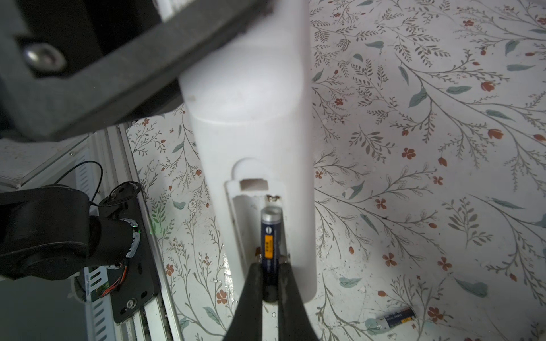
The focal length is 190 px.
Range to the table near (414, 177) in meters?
~0.252 metres.

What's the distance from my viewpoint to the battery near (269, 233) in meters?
~0.085 metres.

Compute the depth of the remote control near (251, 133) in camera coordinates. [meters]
~0.068 metres.

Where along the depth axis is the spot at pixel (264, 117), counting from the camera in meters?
~0.066 metres.

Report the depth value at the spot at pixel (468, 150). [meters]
~0.249 metres.

